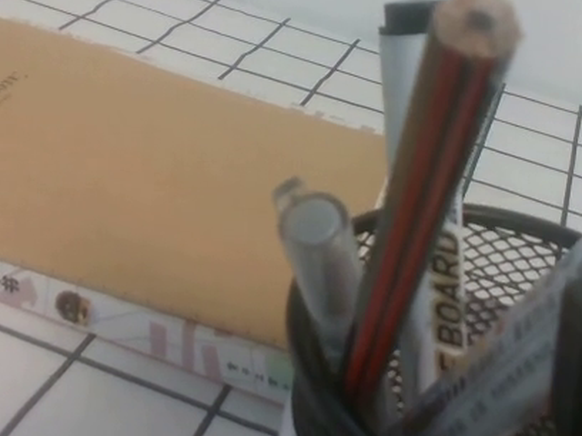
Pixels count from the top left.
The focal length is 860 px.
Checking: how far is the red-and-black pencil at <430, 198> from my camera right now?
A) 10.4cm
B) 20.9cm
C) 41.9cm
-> A) 10.4cm
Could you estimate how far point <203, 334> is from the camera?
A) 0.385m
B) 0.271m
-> B) 0.271m
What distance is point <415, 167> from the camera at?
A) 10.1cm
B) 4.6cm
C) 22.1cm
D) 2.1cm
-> A) 10.1cm
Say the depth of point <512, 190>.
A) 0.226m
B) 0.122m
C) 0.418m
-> C) 0.418m
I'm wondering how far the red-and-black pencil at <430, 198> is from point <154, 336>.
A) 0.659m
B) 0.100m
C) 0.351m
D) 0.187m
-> D) 0.187m
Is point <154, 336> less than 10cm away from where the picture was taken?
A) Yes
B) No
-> B) No
